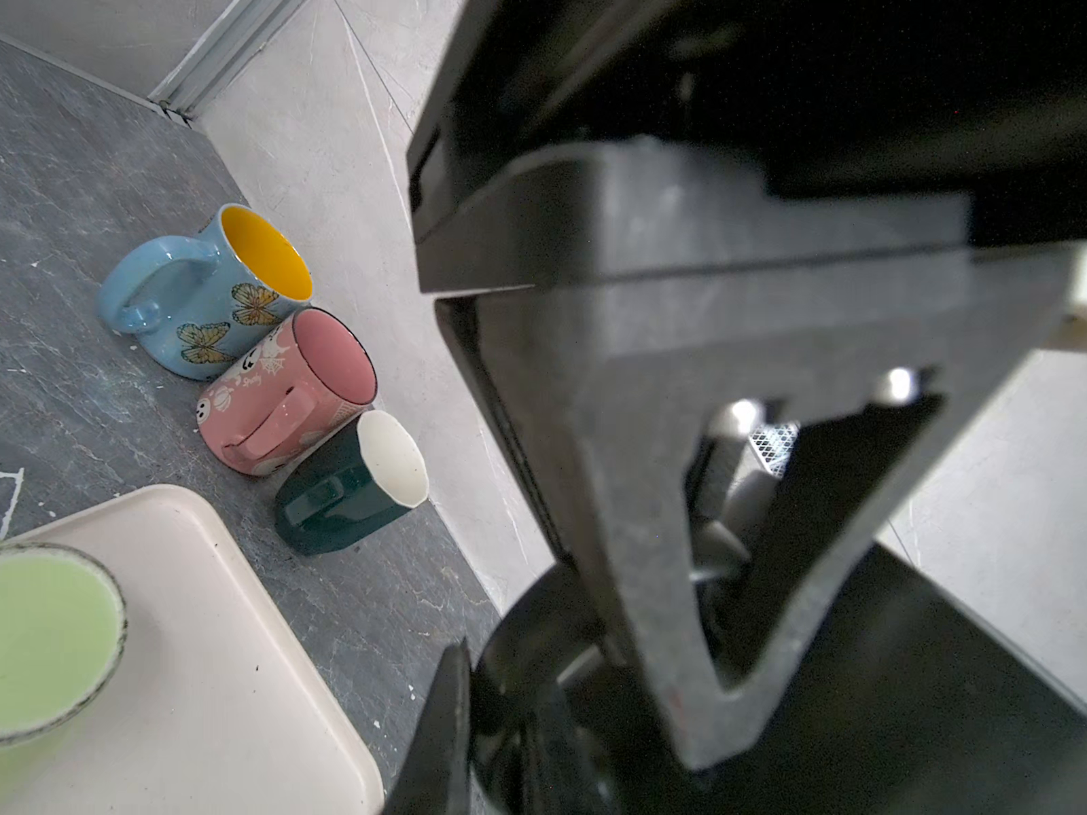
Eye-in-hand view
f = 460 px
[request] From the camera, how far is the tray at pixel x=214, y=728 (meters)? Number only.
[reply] 0.268
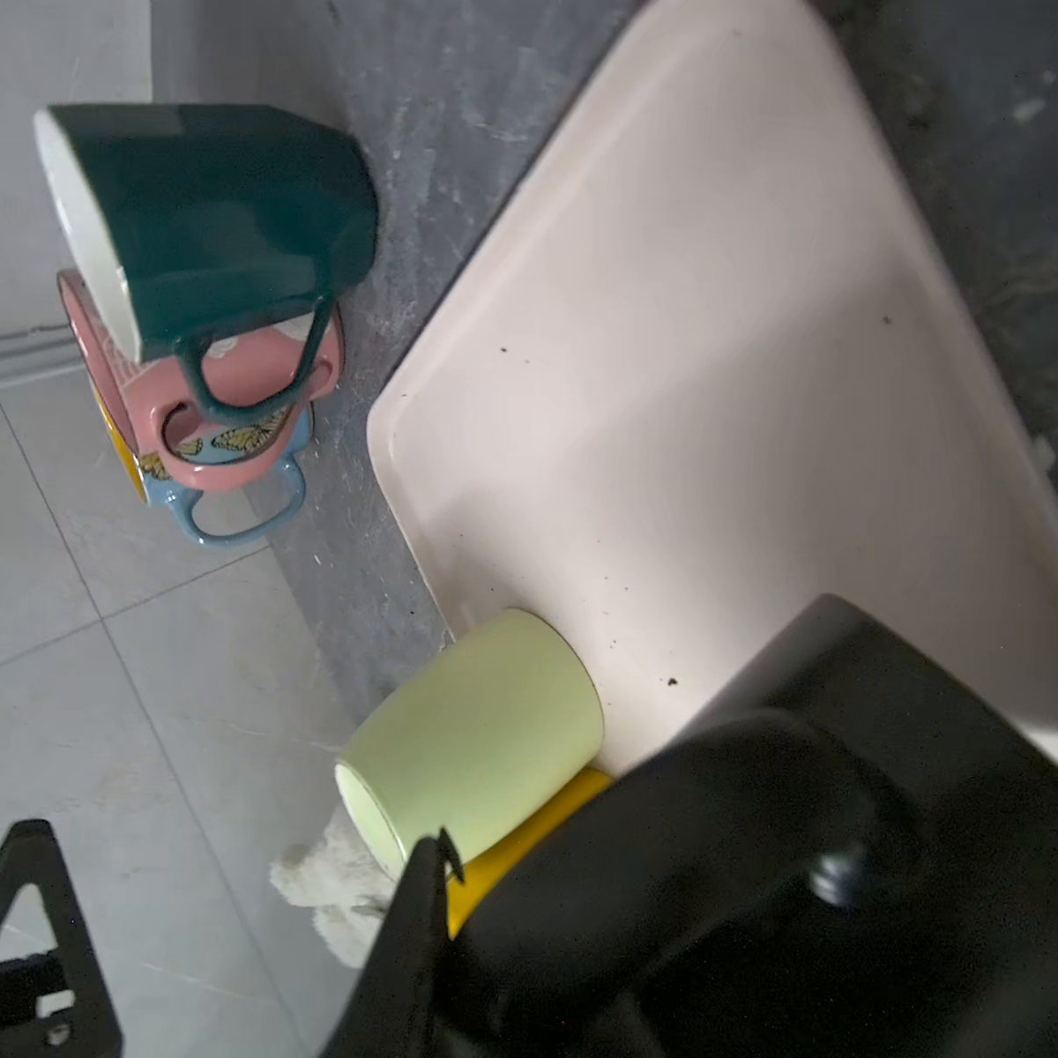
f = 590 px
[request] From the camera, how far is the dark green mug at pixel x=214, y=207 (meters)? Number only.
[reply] 0.217
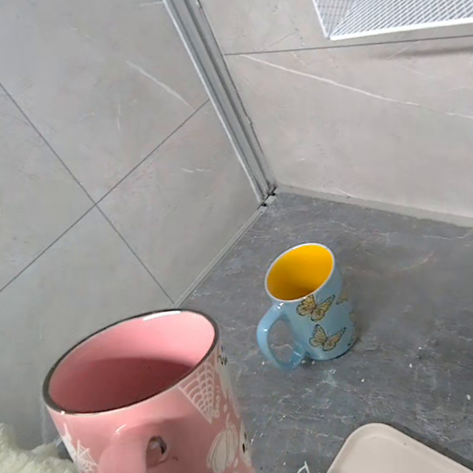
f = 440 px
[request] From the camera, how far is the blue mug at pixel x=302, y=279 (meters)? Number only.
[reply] 0.550
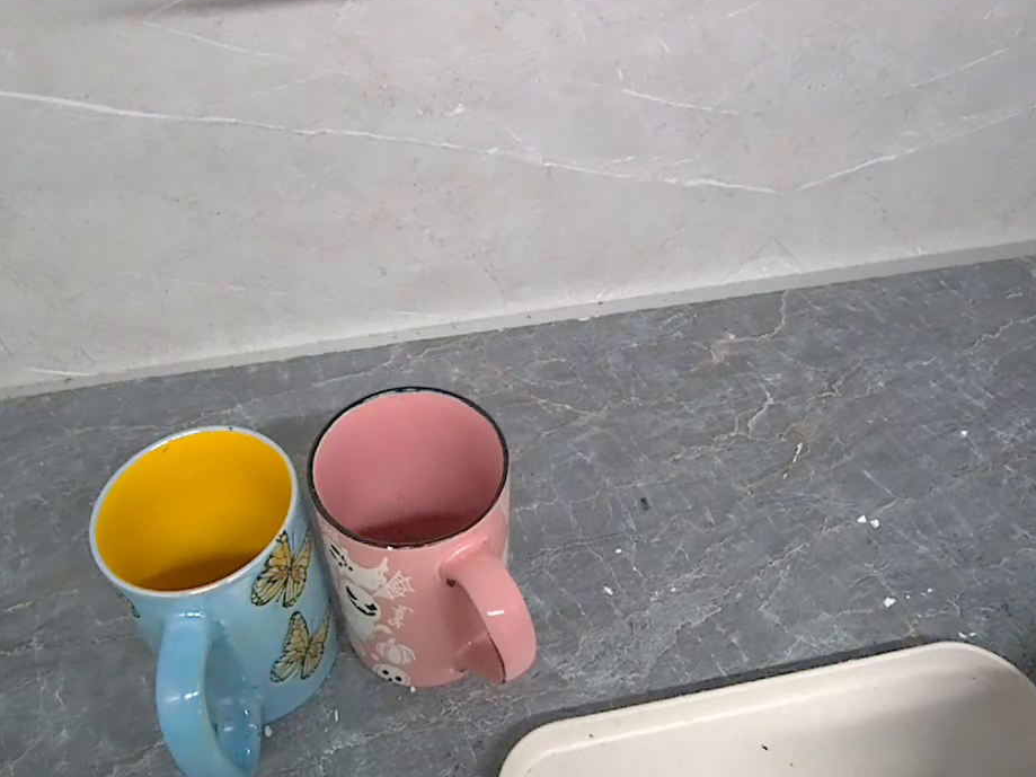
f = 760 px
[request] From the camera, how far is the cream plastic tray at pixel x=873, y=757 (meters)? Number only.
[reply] 0.359
